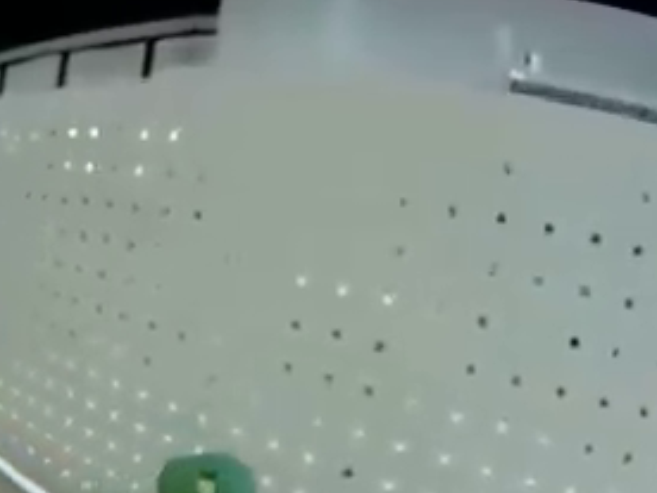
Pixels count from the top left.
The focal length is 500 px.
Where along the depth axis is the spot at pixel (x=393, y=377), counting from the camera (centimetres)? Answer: 26.7 cm.
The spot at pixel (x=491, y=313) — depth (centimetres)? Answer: 25.0 cm.
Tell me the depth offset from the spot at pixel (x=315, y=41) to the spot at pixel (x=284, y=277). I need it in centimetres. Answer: -239.4 cm.
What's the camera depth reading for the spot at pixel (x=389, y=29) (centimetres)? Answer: 267.0 cm.
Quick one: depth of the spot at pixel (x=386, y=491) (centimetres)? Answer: 26.6 cm.
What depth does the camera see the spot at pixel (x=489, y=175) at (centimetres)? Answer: 25.1 cm.
